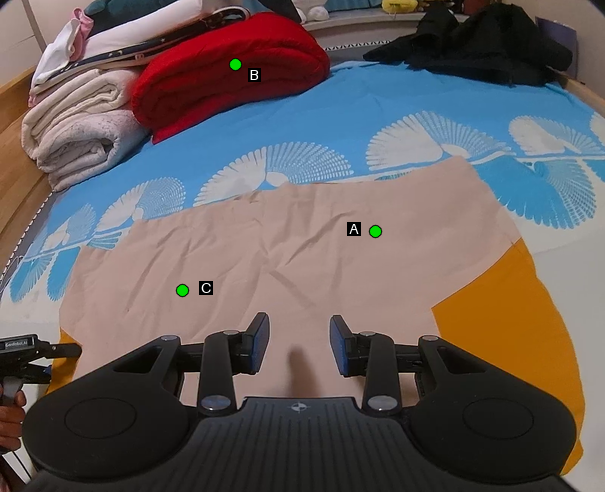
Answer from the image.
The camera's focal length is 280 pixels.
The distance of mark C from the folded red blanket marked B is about 64 centimeters.
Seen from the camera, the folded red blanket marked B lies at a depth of 60 centimeters.
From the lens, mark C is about 25 centimeters away.
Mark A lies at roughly 26 centimeters from the camera.
